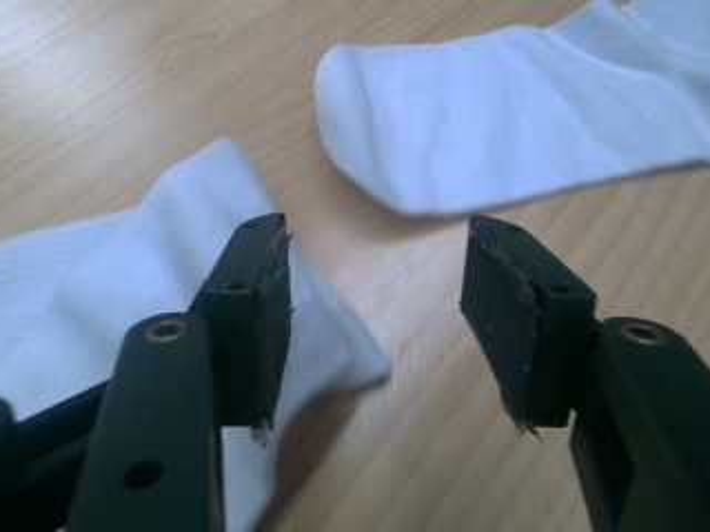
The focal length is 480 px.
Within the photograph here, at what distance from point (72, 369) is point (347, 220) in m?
0.094

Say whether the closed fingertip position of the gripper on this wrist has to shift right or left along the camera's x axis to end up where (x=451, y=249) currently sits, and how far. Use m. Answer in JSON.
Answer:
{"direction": "right", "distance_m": 0.029}

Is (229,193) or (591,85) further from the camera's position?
(591,85)

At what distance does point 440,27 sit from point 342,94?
0.070 m

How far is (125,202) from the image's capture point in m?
0.169

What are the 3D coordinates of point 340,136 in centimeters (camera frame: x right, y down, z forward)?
(-0.5, -4.5, 16.9)

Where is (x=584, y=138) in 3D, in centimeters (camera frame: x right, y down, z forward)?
(8.6, -4.8, 18.1)

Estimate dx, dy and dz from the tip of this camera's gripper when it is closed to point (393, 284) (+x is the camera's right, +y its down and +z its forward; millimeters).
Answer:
(10, 11, 46)

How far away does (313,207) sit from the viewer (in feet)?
0.551

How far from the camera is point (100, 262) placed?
0.442 ft

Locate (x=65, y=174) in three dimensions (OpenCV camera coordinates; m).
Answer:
(-0.107, -0.034, 0.175)

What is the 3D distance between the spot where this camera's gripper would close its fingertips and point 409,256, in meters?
0.053

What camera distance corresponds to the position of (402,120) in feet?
0.578

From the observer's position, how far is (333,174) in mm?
174

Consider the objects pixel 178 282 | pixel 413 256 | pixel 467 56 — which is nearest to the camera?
pixel 178 282

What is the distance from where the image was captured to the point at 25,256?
15.1cm

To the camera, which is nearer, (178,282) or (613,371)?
(613,371)

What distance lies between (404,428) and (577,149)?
120 millimetres

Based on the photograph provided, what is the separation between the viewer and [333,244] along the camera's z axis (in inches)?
6.33

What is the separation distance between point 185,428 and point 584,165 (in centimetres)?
16.8

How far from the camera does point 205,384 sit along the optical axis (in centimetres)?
6.3

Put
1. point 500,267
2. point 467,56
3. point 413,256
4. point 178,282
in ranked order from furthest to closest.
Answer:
point 467,56 → point 413,256 → point 178,282 → point 500,267

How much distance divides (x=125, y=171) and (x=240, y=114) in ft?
0.159

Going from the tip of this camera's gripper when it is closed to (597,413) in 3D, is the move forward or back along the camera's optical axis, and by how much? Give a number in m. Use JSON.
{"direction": "back", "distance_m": 0.035}

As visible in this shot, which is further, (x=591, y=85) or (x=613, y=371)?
(x=591, y=85)

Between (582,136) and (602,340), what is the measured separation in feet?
0.437

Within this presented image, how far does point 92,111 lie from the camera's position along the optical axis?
0.189m
